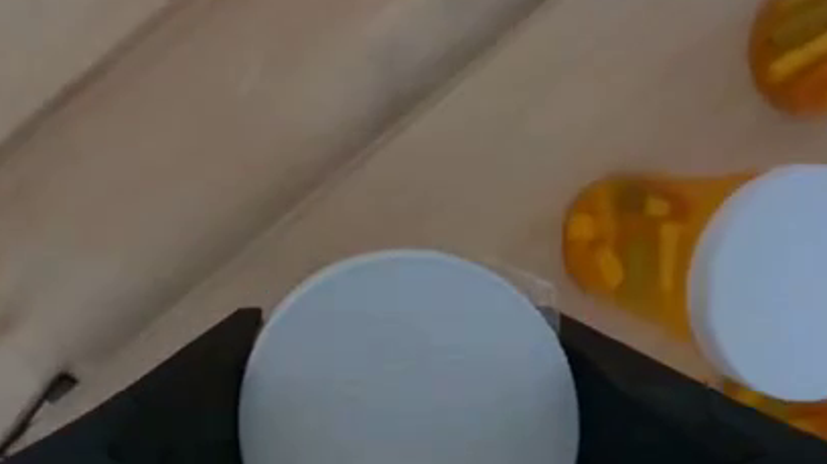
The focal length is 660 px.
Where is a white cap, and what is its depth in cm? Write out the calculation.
Position in the image: (805, 290)
Edge pixels: (806, 167), (806, 400)
Size in pixels = 400 - 167 = 233 px
Real size ~ 4.5 cm
Distance = focal length * real size / size in pixels = 660 * 4.5 / 233 = 12.7 cm
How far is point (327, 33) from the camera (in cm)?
21.7
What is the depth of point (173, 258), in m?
0.221
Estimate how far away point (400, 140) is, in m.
0.180
